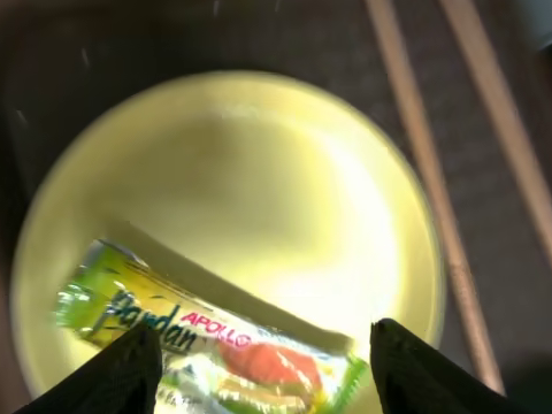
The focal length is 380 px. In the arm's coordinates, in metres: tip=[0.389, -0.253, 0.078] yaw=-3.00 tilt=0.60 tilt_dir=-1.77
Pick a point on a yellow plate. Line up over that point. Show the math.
Yellow plate: at (236, 196)
Where the gripper would land: (220, 298)
Offset right in the image ~ 0.007 m
Offset up in the image ~ 0.049 m
Image right, in the arm's axes = (cos(yaw), sin(yaw)) = (cos(-3.00), sin(-3.00)) = (-0.990, -0.141)
Image up, in the arm's axes = (-sin(yaw), cos(yaw)) = (0.141, -0.990)
Move = offset right * image right + offset up * image up = 0.007 * (-0.990, -0.141) + 0.049 * (0.141, -0.990) = (0.000, -0.049) m
New position = tip + move = (0.389, -0.253) + (0.000, -0.049) = (0.389, -0.302) m
Length of the move = sqrt(0.000**2 + (-0.049)**2) = 0.049 m
Lined up already (within 0.02 m)? 0.049 >= 0.02, so no
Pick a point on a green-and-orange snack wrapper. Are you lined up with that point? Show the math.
Green-and-orange snack wrapper: at (201, 334)
Where the gripper would land: (220, 298)
Offset right in the image ~ -0.008 m
Offset up in the image ~ -0.014 m
Image right, in the arm's axes = (cos(yaw), sin(yaw)) = (cos(-3.00), sin(-3.00)) = (-0.990, -0.141)
Image up, in the arm's axes = (-sin(yaw), cos(yaw)) = (0.141, -0.990)
Move = offset right * image right + offset up * image up = -0.008 * (-0.990, -0.141) + (-0.014) * (0.141, -0.990) = (0.006, 0.015) m
New position = tip + move = (0.389, -0.253) + (0.006, 0.015) = (0.395, -0.238) m
Length of the move = sqrt(0.006**2 + 0.015**2) = 0.016 m
Lined up (within 0.02 m)? 0.016 < 0.02, so yes
